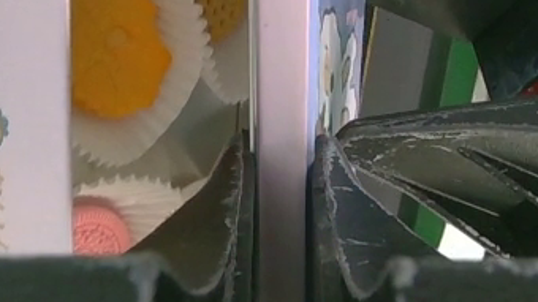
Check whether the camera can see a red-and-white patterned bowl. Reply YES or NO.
NO
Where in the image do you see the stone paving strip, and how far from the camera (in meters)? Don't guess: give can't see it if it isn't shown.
can't see it
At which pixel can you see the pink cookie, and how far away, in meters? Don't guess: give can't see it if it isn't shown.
(98,231), 0.202 m
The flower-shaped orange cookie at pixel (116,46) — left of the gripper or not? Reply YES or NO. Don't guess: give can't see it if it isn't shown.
YES
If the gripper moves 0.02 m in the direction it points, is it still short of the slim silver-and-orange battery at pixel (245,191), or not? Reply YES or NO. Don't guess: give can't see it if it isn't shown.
can't see it
